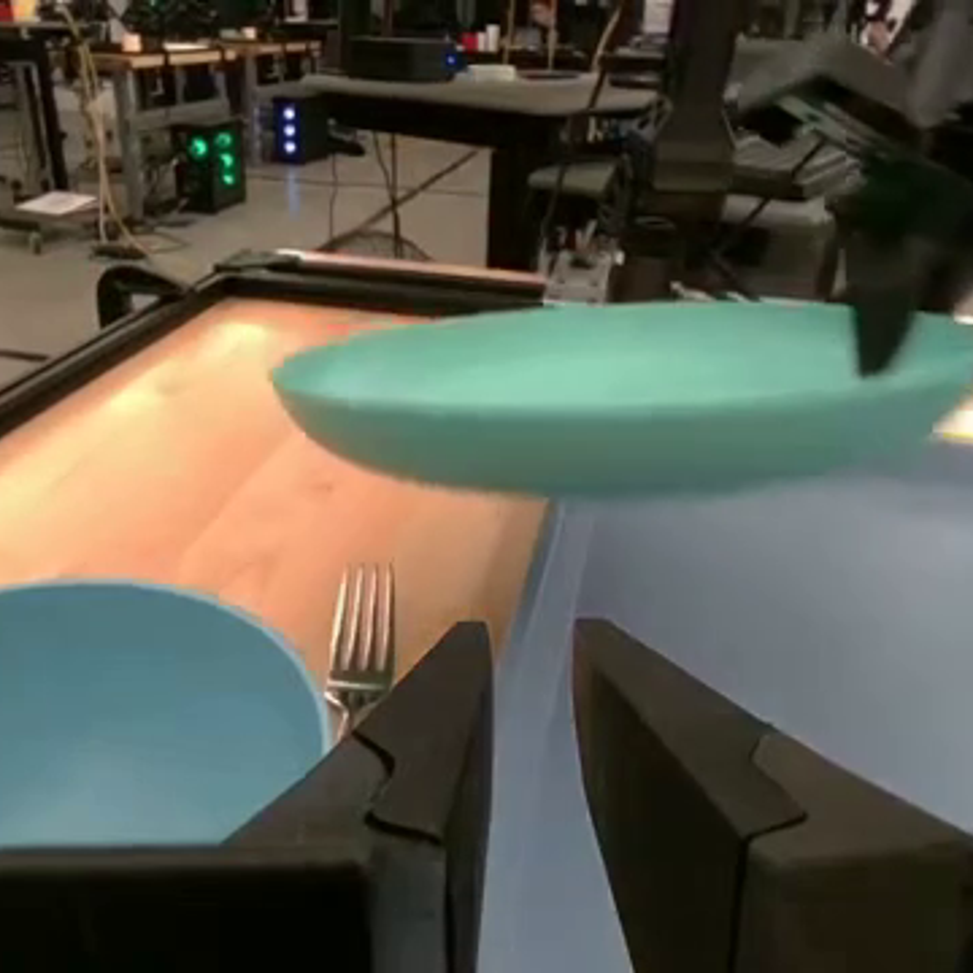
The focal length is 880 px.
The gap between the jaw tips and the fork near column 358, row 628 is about twenty-seven centimetres.
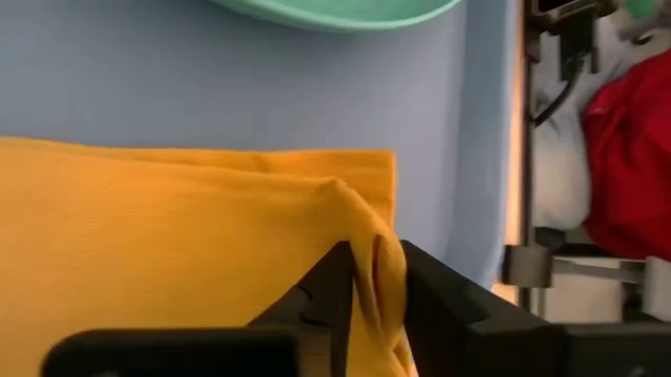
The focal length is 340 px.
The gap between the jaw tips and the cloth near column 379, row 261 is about two centimetres.
